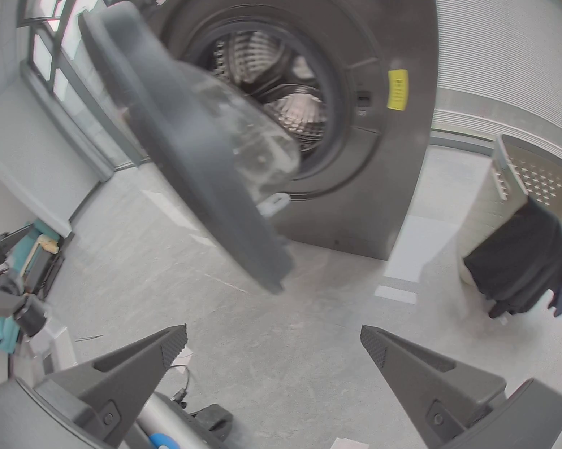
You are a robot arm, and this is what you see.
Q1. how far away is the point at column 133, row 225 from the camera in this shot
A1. Roughly 116.1 centimeters.

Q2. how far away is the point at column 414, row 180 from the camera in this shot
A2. Roughly 28.3 centimeters.

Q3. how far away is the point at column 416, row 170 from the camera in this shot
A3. Roughly 26.8 centimeters.

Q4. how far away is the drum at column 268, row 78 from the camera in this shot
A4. Roughly 50.4 centimeters.

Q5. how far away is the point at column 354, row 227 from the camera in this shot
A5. Roughly 45.9 centimeters.

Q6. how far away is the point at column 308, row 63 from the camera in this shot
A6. Roughly 21.0 centimeters.

